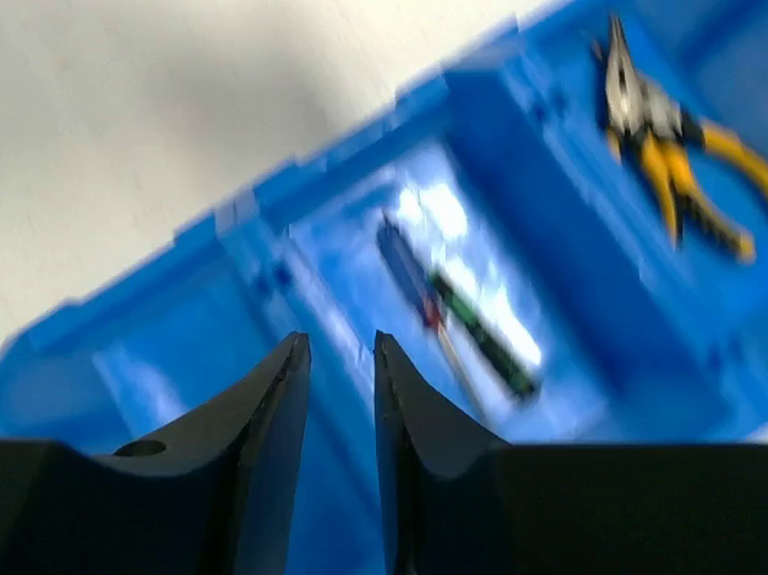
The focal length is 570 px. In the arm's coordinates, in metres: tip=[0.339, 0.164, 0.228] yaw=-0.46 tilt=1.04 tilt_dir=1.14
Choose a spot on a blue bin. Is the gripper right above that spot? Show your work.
Blue bin: at (655, 344)
Where the gripper would land: (361, 357)
Error right in the image ≈ 0.143 m
Error up in the image ≈ 0.007 m
Image right, in the arm's axes = (cos(yaw), sin(yaw)) = (cos(-0.46), sin(-0.46)) = (0.896, -0.444)
Image up, in the arm's axes = (-sin(yaw), cos(yaw)) = (0.444, 0.896)
Move = error right · image right + error up · image up = 0.143 · (0.896, -0.444) + 0.007 · (0.444, 0.896) = (0.131, -0.057) m
Target = tip + move = (0.339, 0.164) + (0.131, -0.057) = (0.470, 0.107) m
Distance to move = √(0.131² + (-0.057)²) = 0.143 m
Lined up (within 0.02 m)? 0.143 ≥ 0.02, so no
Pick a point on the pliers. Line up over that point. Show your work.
Pliers: at (648, 124)
Where the gripper would land: (361, 357)
Error right in the image ≈ 0.175 m
Error up in the image ≈ 0.147 m
Image right, in the arm's axes = (cos(yaw), sin(yaw)) = (cos(-0.46), sin(-0.46)) = (0.896, -0.444)
Image up, in the arm's axes = (-sin(yaw), cos(yaw)) = (0.444, 0.896)
Move = error right · image right + error up · image up = 0.175 · (0.896, -0.444) + 0.147 · (0.444, 0.896) = (0.222, 0.054) m
Target = tip + move = (0.339, 0.164) + (0.222, 0.054) = (0.561, 0.218) m
Distance to move = √(0.222² + 0.054²) = 0.228 m
Lined up before moving (within 0.02 m)? 0.228 ≥ 0.02, so no
